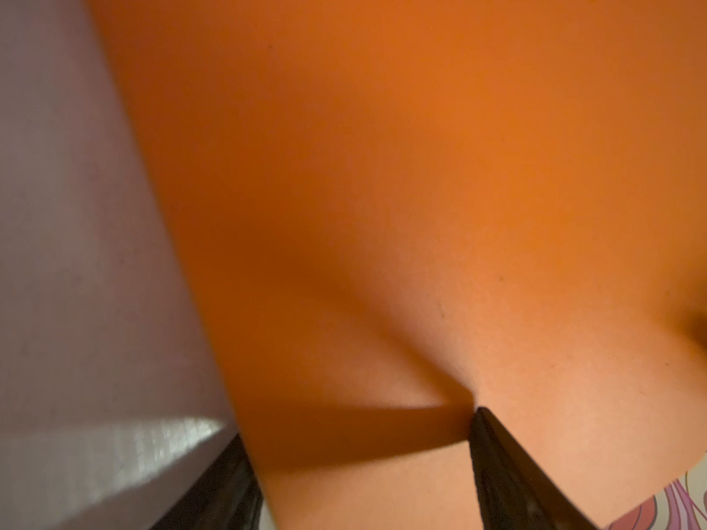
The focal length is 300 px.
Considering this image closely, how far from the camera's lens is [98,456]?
7.1cm

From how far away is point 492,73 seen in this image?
0.065 meters

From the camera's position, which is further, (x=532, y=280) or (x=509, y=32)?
(x=532, y=280)

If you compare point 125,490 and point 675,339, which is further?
point 675,339

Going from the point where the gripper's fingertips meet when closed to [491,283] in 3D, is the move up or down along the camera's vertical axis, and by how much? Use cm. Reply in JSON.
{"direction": "up", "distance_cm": 4.5}

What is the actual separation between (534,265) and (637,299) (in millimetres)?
57

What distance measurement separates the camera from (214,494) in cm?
6.5

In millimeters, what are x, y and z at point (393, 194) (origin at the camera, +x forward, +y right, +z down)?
(69, 10, -15)

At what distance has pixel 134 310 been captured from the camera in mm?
71

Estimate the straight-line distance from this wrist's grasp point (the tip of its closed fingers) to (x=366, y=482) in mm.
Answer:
15

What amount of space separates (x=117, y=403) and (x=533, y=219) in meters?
0.112

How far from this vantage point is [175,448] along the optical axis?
0.080 m

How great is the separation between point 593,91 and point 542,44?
2.1 cm

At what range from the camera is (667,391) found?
132 mm

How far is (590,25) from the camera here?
0.231 ft

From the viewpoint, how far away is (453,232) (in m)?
0.075

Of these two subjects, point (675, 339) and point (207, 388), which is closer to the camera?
point (207, 388)

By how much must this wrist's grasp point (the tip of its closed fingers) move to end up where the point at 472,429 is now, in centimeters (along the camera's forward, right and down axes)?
(-0.4, 3.3, -0.2)

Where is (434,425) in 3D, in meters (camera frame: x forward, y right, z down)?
(0.097, 0.027, 0.049)

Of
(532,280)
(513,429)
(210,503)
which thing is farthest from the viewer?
(513,429)

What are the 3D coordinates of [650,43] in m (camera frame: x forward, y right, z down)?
(0.078, 0.084, -0.058)

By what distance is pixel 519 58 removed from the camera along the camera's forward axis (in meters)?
0.066

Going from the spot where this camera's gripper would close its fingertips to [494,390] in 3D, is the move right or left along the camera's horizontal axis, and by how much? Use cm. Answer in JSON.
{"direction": "right", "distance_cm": 4.4}

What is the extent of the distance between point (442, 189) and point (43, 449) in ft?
0.329

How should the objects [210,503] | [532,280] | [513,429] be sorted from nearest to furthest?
1. [210,503]
2. [532,280]
3. [513,429]

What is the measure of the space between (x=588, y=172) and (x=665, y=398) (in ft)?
0.417

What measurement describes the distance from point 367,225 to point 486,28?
48 millimetres
